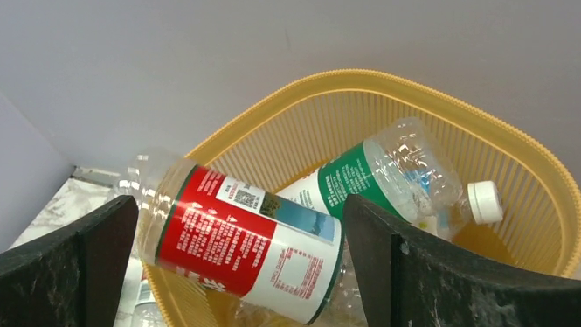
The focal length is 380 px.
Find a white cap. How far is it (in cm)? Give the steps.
Pixel: (485, 200)
Edge pixels: (480, 182), (490, 222)
Size in pixels = sqrt((490 - 480)^2 + (222 - 182)^2) = 41 px
Actual size: about 2.7 cm
Depth = focal length * actual size / size in pixels = 380 * 2.7 / 41 = 25.0 cm
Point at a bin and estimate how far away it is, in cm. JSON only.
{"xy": [318, 116], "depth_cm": 36.2}
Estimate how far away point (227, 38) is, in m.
0.39
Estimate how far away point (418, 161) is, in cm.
23.0
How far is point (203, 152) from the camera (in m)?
0.33
